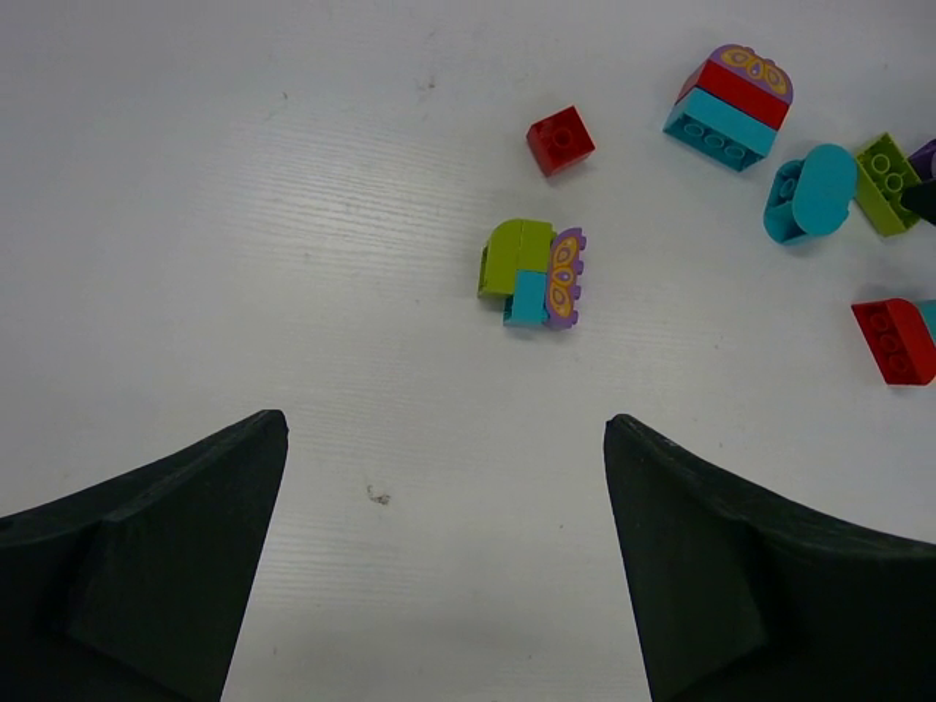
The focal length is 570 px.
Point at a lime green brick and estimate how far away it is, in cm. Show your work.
Position in the image: (885, 171)
Edge pixels: (861, 149), (911, 224)
Size in the image = √((911 - 861)² + (224 - 149)²) = 90 px
True size ≈ 6.2 cm
Depth = focal length × true size / size in the image = 570 × 6.2 / 90 = 39.3 cm
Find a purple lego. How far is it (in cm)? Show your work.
Position in the image: (571, 242)
Edge pixels: (558, 327), (570, 228)
Size in the image = √((570 - 558)² + (327 - 228)²) = 100 px
True size ≈ 6.1 cm
Depth = focal length × true size / size in the image = 570 × 6.1 / 100 = 34.8 cm
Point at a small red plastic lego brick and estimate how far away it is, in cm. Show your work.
Position in the image: (560, 142)
Edge pixels: (533, 154), (586, 128)
Size in the image = √((586 - 533)² + (154 - 128)²) = 59 px
True size ≈ 3.6 cm
Depth = focal length × true size / size in the image = 570 × 3.6 / 59 = 34.8 cm
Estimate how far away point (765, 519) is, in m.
0.079
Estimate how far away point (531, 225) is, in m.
0.349
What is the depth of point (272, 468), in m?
0.140
